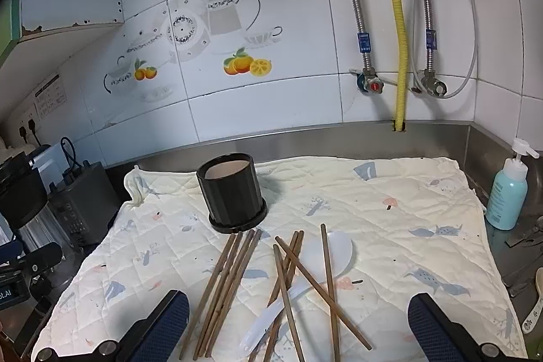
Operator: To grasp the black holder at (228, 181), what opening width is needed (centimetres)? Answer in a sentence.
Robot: The black holder at (228, 181) measures 9.8 centimetres across.
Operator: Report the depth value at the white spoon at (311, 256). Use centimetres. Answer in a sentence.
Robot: Relative to the camera, the white spoon at (311, 256) sits at a depth of 38.5 centimetres.
